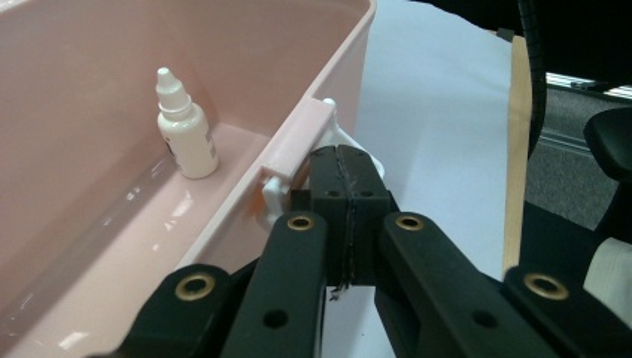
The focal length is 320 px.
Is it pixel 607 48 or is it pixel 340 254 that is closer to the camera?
pixel 340 254

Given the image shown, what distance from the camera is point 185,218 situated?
8.89 inches

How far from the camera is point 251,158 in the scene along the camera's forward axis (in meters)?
0.259

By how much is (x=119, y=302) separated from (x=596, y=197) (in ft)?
4.115

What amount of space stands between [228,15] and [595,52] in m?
1.451

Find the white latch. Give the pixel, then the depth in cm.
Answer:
(331,130), 10.3 cm

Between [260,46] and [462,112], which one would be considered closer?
[260,46]

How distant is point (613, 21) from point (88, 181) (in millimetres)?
1502

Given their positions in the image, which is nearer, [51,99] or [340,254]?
[340,254]

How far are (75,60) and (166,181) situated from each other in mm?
96

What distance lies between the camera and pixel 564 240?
32.5 centimetres

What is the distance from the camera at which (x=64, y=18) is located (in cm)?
17.2

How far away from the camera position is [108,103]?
0.209m

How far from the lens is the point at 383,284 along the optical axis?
0.262ft

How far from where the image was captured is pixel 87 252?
20.9 cm

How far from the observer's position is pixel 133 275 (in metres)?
0.200

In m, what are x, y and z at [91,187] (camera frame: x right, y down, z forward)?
(-0.151, 0.005, 0.216)

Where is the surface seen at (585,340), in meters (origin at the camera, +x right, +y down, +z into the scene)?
(0.041, 0.024, 0.049)
